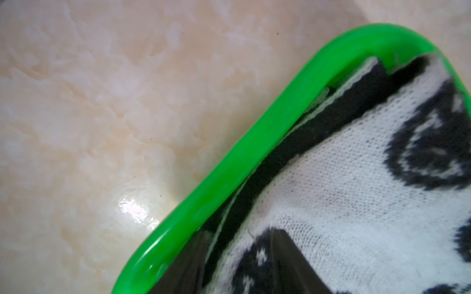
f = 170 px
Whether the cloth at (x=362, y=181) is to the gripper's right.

yes

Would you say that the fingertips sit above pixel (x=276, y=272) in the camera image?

Yes.

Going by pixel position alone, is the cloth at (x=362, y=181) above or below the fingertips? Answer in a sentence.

The cloth at (x=362, y=181) appears above the fingertips in the camera image.

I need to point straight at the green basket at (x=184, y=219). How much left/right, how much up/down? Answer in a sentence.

3.0 centimetres left and 0.9 centimetres up should do it.

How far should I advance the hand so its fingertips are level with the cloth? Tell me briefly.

Roughly 2.2 centimetres ahead of the tips.

